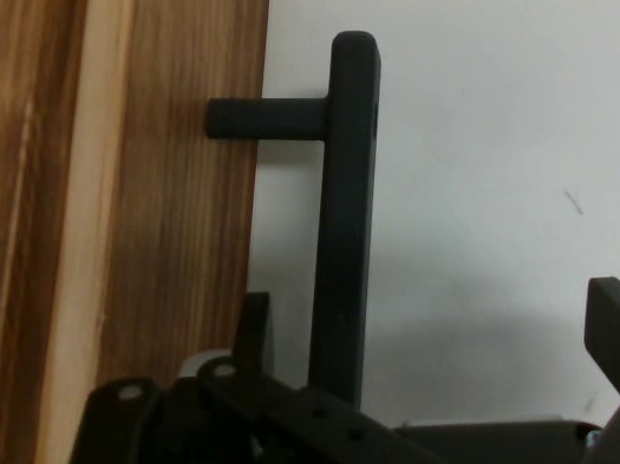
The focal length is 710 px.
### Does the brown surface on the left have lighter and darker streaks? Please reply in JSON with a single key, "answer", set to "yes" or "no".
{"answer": "yes"}

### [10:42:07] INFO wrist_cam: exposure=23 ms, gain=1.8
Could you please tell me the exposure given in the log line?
23 ms

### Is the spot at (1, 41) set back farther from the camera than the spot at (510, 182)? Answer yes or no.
no

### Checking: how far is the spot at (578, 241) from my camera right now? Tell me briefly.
Roughly 252 millimetres from the viewpoint.

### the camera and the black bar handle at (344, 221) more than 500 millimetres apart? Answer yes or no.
no

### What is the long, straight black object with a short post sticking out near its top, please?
A black bar handle

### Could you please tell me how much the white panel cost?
I'm sorry, but the photo can't show what the white panel cost.

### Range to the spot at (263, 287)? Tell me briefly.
Around 276 millimetres.

